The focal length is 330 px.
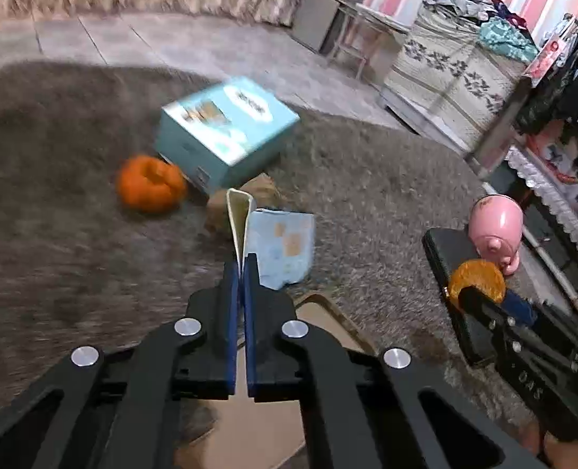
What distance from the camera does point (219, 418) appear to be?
6.06 inches

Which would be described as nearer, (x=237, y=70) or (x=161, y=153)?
(x=161, y=153)

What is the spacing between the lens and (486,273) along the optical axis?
0.645 feet

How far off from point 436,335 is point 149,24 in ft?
7.268

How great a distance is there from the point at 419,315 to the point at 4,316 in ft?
0.976

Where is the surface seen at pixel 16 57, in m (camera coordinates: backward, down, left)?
(-0.939, -0.774, 1.229)

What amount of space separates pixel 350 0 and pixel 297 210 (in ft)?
8.715

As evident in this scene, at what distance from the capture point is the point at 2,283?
13.3cm

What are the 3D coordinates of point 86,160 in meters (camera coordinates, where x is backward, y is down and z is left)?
(-0.209, -0.052, 0.152)

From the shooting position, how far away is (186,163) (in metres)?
0.227

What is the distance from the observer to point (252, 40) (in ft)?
6.707

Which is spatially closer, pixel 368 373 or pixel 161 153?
pixel 368 373

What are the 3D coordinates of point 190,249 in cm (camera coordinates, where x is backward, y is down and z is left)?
(-21.3, 1.1, 6.5)

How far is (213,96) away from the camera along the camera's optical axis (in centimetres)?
24.5

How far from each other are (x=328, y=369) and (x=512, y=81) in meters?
2.090

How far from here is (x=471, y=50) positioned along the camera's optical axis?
1.507 meters

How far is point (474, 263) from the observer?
20.4 centimetres

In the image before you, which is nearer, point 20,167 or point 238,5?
point 20,167

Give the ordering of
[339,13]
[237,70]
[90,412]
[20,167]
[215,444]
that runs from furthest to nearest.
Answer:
[339,13]
[237,70]
[20,167]
[215,444]
[90,412]

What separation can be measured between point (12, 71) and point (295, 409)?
39.4 cm

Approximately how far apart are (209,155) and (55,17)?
2.107 meters

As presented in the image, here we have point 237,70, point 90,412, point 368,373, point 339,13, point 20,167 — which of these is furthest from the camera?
point 339,13

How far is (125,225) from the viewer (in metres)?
0.199
